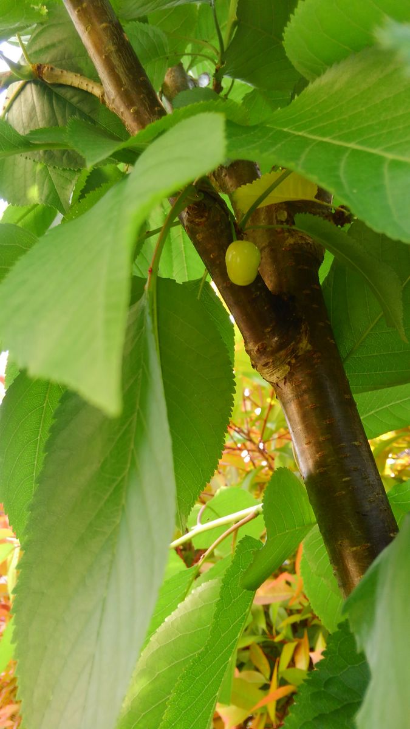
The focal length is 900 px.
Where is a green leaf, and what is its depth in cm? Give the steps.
Pixel: (193, 387)
Edges: (182, 528), (187, 287)
Span in pixels = √((187 − 182)² + (528 − 287)²) = 241 px
Real span ≈ 7.9 cm
Distance = focal length × real span / span in pixels = 900 × 7.9 / 241 = 29.5 cm
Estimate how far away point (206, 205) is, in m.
0.28
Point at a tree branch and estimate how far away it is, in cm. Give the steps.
Pixel: (68, 79)
Edges: (31, 66), (104, 92)
Span in pixels = √((104 − 31)² + (92 − 66)²) = 77 px
Real span ≈ 3.1 cm
Distance = focal length × real span / span in pixels = 900 × 3.1 / 77 = 36.2 cm
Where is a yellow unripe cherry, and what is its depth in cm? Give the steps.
Pixel: (242, 262)
Edges: (242, 285), (243, 240)
Span in pixels = √((243 − 242)² + (285 − 240)²) = 45 px
Real span ≈ 1.4 cm
Distance = focal length × real span / span in pixels = 900 × 1.4 / 45 = 28.0 cm
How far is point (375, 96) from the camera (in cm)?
23.7
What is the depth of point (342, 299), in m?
0.33
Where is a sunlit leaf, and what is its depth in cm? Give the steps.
Pixel: (281, 525)
Edges: (256, 587), (294, 474)
Span in pixels = √((294 − 256)² + (587 − 474)²) = 119 px
Real span ≈ 4.3 cm
Distance = focal length × real span / span in pixels = 900 × 4.3 / 119 = 32.5 cm
